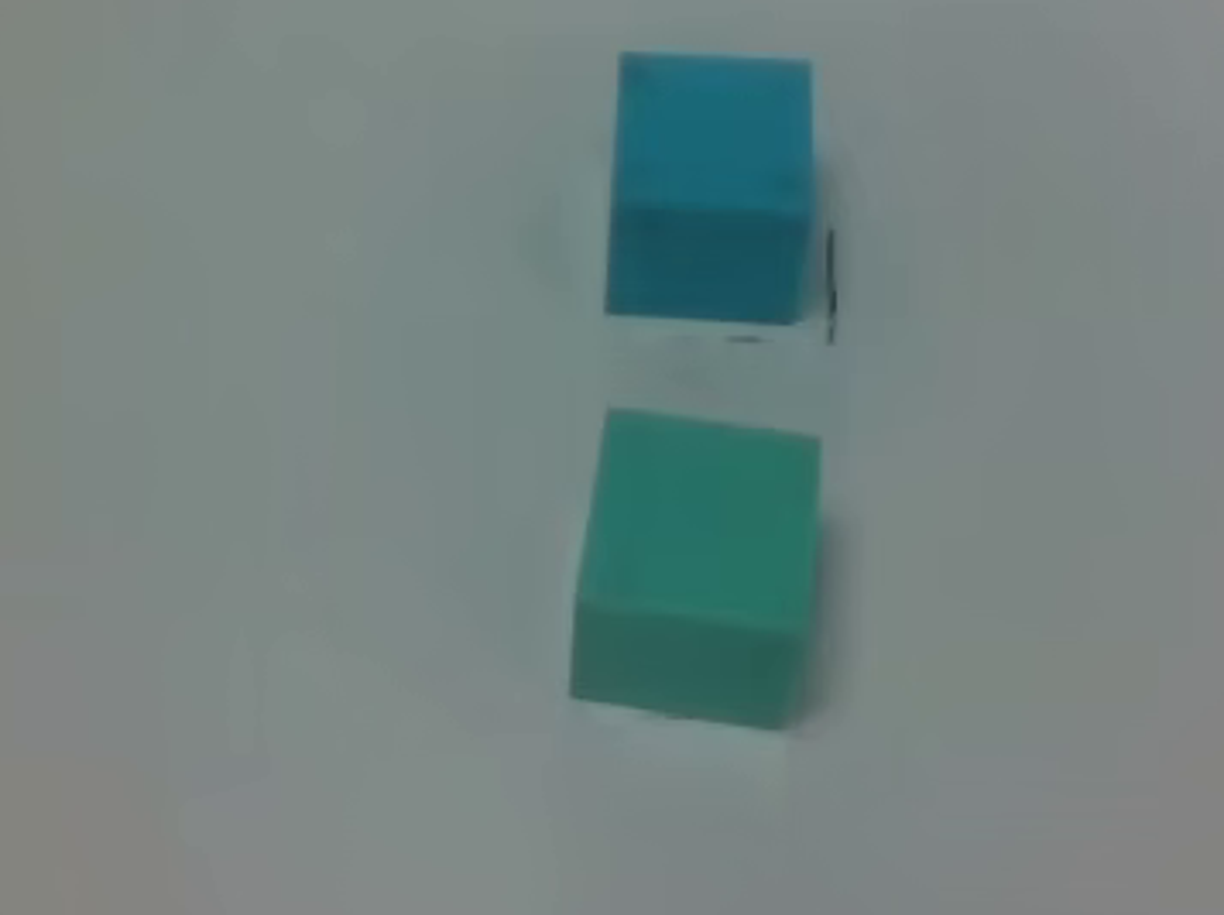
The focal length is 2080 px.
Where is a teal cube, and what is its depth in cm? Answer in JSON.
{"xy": [701, 539], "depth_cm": 36.8}
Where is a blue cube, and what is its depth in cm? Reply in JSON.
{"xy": [711, 221], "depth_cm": 41.7}
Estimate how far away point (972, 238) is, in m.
0.46
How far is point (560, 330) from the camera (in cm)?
43.8
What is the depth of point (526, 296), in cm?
44.4
